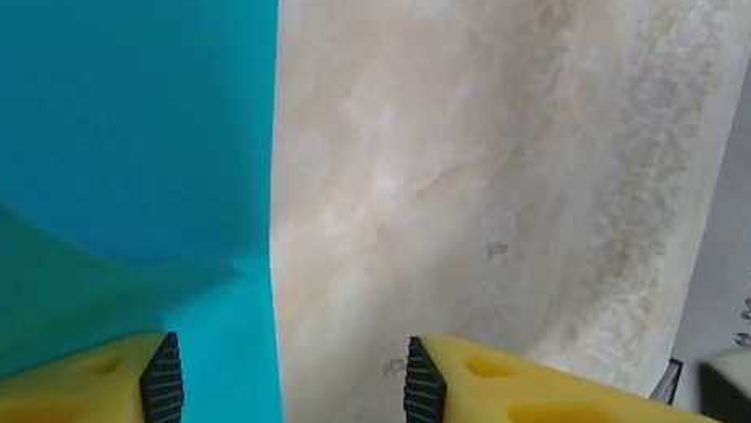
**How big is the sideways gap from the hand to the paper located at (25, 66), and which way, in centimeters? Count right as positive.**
-2.9

